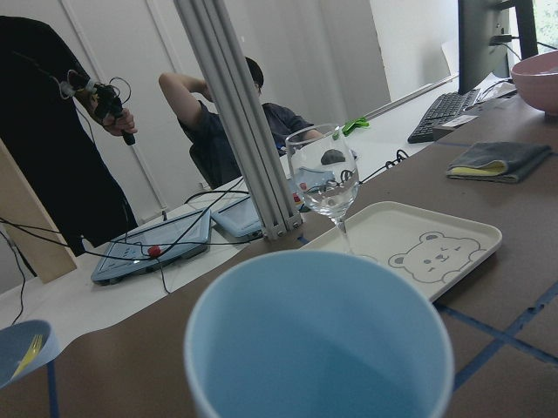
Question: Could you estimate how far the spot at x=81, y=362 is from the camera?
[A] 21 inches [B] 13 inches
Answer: A

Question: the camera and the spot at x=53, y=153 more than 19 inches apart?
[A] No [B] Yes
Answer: B

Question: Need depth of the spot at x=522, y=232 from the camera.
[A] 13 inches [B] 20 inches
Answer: B

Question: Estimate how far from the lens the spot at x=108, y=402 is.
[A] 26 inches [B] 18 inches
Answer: B

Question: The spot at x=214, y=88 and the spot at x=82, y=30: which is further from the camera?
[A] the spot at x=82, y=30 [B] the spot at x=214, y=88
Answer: A

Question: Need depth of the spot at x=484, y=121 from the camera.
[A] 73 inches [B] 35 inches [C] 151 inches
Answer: B

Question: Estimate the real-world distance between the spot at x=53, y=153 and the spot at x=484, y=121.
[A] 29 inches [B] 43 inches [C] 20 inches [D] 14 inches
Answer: B

